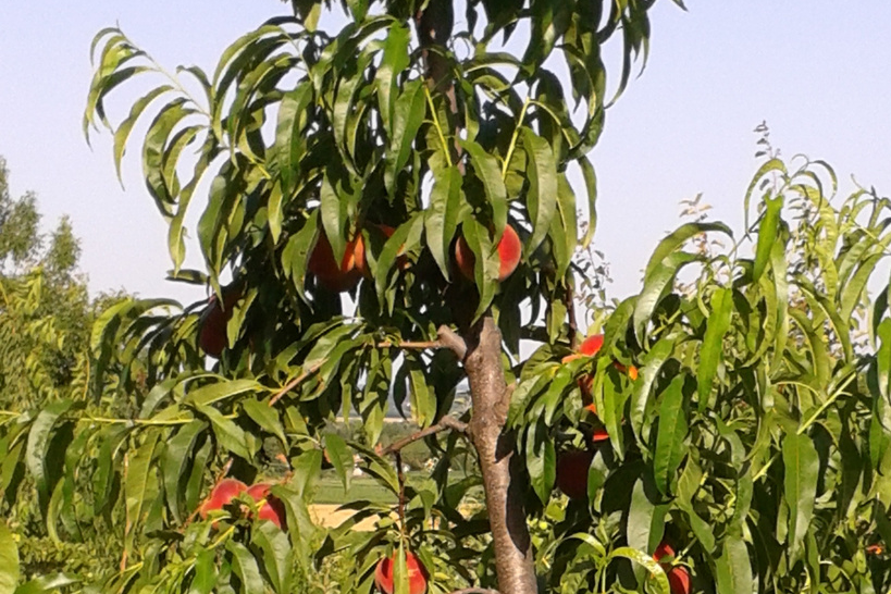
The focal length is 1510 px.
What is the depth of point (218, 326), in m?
1.858
